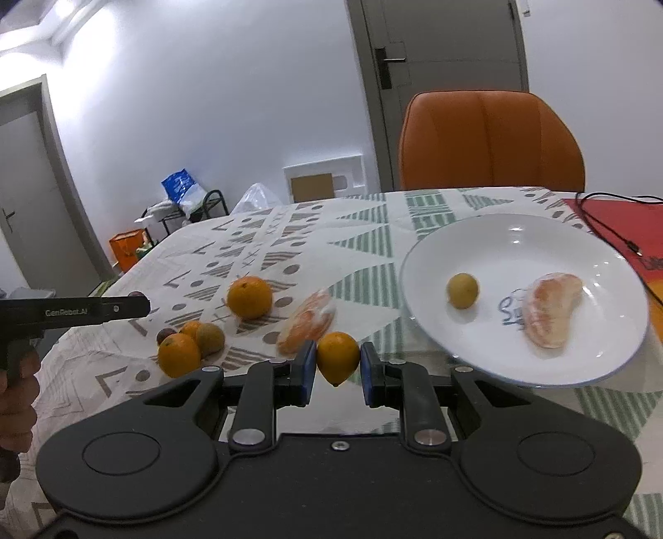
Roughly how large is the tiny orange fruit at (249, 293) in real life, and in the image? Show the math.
Actual size ≈ 4.0 cm
Endpoints: (249, 275), (249, 319)
Size in the image = 319 − 275 = 44 px
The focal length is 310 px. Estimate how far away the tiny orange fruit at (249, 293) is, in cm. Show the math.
Depth = focal length × actual size / size in the image = 310 × 4.0 / 44 = 28.2 cm
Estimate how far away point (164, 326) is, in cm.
28.5
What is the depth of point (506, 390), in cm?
7.2
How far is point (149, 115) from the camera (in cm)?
156.9
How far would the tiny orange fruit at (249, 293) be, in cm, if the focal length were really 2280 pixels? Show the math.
Depth = focal length × actual size / size in the image = 2280 × 4.0 / 44 = 207.3 cm
